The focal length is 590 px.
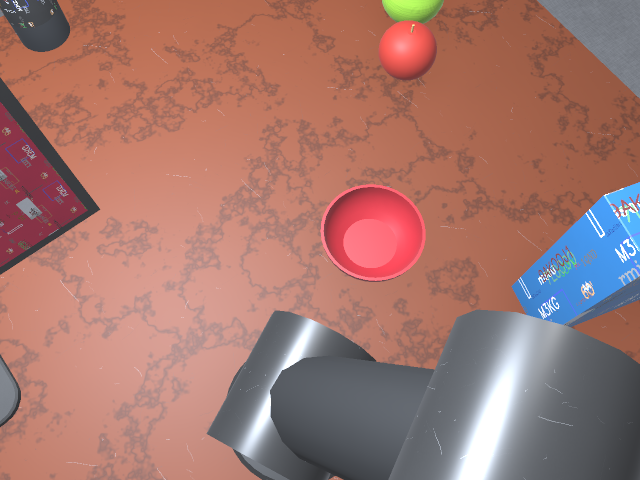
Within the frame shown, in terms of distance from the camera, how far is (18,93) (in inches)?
26.79

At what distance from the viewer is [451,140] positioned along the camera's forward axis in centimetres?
66.5

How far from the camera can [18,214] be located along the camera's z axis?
460 mm

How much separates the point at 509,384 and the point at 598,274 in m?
0.25

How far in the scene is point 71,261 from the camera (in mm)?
602

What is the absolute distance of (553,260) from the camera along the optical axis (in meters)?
0.50

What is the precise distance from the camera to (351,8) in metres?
0.74

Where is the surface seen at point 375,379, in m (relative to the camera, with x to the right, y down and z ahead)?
(0.031, 0.078, 0.330)

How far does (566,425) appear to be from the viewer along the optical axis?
0.23m

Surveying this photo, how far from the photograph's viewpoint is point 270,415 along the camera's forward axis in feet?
1.34

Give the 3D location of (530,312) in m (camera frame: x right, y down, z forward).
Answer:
(0.206, 0.071, 0.577)

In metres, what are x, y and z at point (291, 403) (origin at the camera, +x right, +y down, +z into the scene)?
(-0.019, 0.107, 0.384)

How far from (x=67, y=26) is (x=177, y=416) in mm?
486

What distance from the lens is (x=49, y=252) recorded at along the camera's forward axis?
0.60 metres
